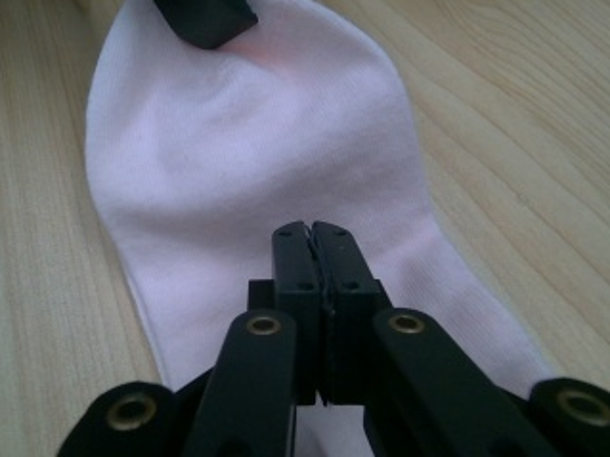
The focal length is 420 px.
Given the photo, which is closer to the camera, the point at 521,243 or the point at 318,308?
the point at 318,308

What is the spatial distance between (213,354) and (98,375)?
3.2 cm

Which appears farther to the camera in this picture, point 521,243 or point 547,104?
point 547,104

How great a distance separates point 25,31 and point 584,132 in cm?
20.4

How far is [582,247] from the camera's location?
130mm

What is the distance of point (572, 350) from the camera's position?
0.12m

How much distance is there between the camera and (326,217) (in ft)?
0.35

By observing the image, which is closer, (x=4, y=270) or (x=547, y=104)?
(x=4, y=270)

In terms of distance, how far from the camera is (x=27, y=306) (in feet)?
0.34

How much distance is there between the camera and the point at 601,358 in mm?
115

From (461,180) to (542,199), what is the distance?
2.5 centimetres

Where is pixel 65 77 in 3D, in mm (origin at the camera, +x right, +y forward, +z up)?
(-83, 138, 53)

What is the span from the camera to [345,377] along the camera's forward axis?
0.07 metres

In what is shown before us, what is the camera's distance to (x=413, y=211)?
4.39 inches

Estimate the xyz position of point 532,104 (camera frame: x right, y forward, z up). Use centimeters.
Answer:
(8.1, 15.5, 4.5)

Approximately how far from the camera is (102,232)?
0.11 metres

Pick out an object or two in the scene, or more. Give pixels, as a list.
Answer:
- fabric (251, 159)

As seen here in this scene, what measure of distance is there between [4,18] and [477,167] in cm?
17.9
